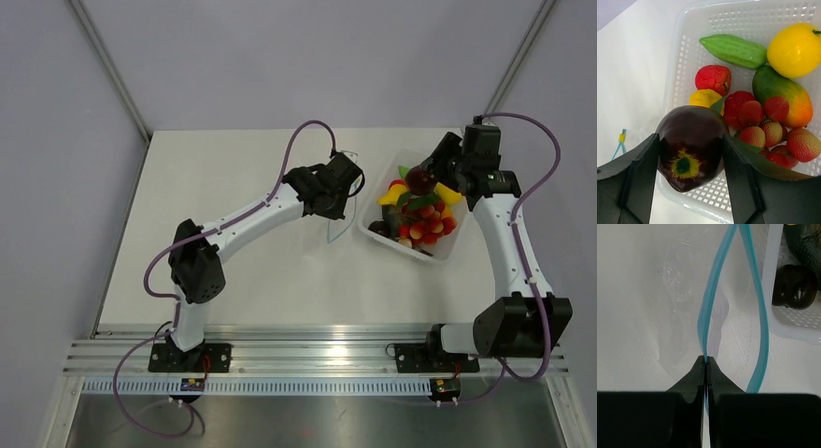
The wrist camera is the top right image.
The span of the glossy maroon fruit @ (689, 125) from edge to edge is 1.8 inches.
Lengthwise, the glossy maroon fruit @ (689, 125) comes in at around 2.5 inches.
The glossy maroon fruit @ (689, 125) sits 5.2 inches from the camera.
